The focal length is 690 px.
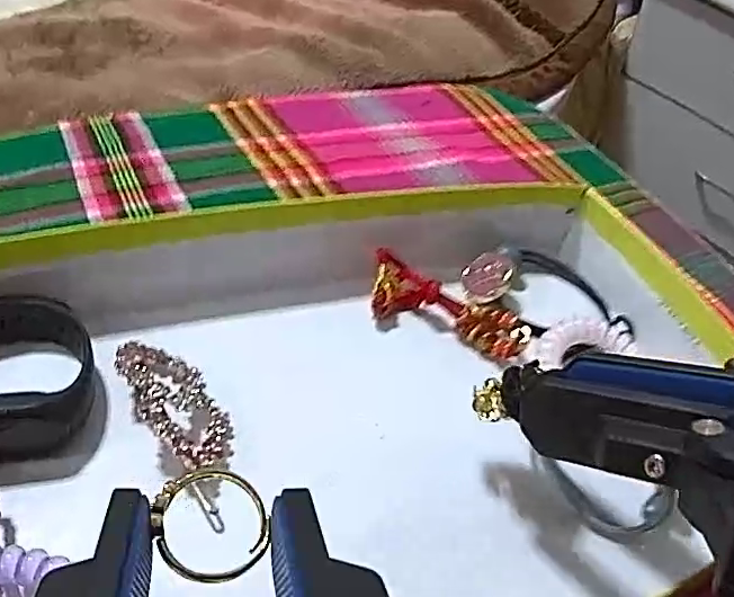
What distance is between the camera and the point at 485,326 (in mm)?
233

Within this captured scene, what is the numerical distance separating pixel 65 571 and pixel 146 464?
86 millimetres

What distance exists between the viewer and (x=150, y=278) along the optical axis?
20.8 cm

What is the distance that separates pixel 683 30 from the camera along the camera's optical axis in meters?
0.77

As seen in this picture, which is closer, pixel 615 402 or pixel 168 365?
pixel 615 402

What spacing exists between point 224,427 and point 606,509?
4.54 inches

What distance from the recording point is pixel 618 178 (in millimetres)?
372

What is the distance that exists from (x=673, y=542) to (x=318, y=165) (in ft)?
0.71

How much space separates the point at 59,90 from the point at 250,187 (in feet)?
0.88

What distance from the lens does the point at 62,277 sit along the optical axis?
194 mm

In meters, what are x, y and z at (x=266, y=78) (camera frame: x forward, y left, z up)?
(0.513, 0.073, 0.171)

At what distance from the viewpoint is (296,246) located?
0.23m

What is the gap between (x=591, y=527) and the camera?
187 mm

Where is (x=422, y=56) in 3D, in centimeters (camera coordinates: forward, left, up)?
(63.4, -6.0, 22.8)

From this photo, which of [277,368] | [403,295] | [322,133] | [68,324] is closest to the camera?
[68,324]

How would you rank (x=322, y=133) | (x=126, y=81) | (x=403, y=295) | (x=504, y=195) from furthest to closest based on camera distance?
(x=126, y=81) → (x=322, y=133) → (x=504, y=195) → (x=403, y=295)

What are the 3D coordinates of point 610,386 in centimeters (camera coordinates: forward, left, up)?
(15.6, -5.8, -2.0)

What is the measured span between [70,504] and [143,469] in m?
0.02

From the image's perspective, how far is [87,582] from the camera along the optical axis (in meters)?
0.09

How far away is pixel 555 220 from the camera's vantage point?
0.907 feet

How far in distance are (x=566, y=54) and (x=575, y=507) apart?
0.67 meters

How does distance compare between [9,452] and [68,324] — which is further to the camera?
[68,324]

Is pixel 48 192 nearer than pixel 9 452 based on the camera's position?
No
